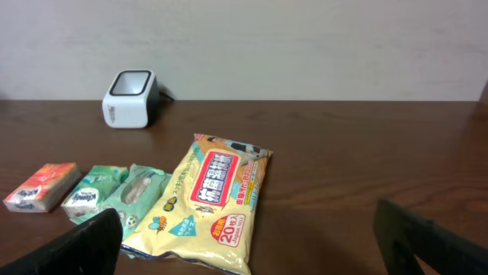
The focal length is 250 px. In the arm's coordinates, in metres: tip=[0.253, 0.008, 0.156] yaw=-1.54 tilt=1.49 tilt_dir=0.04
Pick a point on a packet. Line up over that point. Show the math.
Packet: at (104, 178)
Spot straight below the gripper: below the image
Error right in the image ~ -0.180 m
Error up in the image ~ 0.183 m
Image right, in the arm's axes = (cos(yaw), sin(yaw)) = (cos(-1.54), sin(-1.54)) = (0.031, -1.000)
Image up, in the arm's axes = (-sin(yaw), cos(yaw)) = (1.000, 0.031)
Move = error right * image right + error up * image up = -0.180 * (0.031, -1.000) + 0.183 * (1.000, 0.031) = (0.177, 0.186) m
New position = tip + move = (0.253, 0.008) + (0.177, 0.186) = (0.430, 0.194) m
Distance to move = sqrt(0.177**2 + 0.186**2) = 0.257 m
Lined up already (within 0.02 m)? 0.257 >= 0.02, so no
